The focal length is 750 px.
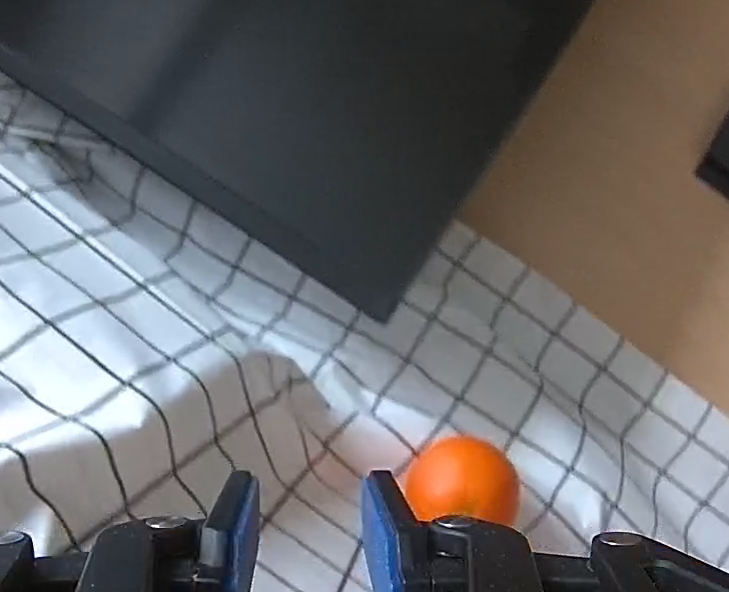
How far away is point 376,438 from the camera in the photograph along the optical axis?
0.477 m

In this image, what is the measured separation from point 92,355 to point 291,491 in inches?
5.40

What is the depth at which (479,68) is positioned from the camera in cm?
44.5

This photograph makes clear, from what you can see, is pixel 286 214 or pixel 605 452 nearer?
pixel 286 214

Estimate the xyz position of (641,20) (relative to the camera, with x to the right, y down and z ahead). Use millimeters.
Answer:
(226, -221, 549)

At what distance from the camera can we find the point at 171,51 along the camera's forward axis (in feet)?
1.541

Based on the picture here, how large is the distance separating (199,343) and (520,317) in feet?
0.952

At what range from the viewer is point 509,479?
1.404 ft

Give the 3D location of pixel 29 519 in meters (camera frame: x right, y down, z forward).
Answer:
(-0.113, 0.076, 0.228)

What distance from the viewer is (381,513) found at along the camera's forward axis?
118 mm

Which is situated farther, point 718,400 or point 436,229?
point 718,400

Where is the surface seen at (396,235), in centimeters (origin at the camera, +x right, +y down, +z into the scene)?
(1.9, -3.6, 45.0)

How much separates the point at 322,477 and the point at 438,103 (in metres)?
0.234

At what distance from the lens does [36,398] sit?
0.283 m

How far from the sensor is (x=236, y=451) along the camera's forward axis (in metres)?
0.362

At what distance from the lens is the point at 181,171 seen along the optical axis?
0.469 meters

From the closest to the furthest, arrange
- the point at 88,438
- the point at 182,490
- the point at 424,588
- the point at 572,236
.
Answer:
the point at 424,588 < the point at 88,438 < the point at 182,490 < the point at 572,236

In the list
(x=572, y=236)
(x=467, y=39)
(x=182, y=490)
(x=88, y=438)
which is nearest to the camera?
(x=88, y=438)

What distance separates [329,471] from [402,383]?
0.105 metres

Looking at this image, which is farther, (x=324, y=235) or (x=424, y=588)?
(x=324, y=235)

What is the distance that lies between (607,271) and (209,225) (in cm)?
30.9

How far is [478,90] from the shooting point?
44.5 cm

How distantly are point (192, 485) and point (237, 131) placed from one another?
0.237m
